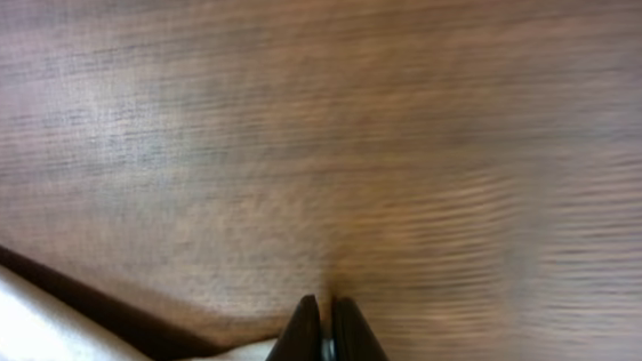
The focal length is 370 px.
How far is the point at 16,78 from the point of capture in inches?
4.11

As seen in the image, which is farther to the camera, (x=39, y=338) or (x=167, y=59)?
(x=39, y=338)

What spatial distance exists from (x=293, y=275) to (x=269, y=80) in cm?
5.4

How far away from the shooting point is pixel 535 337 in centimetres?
10.0

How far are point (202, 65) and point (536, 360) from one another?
0.121 metres

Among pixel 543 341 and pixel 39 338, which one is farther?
pixel 39 338

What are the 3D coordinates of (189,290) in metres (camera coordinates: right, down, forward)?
(-0.039, 0.033, 0.112)

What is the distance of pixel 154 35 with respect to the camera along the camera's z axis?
0.096m

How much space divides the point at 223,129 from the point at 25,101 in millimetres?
58

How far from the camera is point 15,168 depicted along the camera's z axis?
0.111 metres

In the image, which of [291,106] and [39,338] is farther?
[39,338]

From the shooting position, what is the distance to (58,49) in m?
0.101

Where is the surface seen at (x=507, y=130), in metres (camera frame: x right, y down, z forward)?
(0.046, -0.012, 0.089)

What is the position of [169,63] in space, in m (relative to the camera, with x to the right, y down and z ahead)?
(-0.039, -0.030, 0.097)

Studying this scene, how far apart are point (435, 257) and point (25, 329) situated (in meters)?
0.130

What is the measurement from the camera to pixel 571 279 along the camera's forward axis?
9.5cm

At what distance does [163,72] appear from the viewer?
0.321 ft

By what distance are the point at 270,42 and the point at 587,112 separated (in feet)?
0.258

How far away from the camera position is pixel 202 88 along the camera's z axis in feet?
0.320

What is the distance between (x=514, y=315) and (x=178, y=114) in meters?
0.106

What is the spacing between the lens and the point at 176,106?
100mm
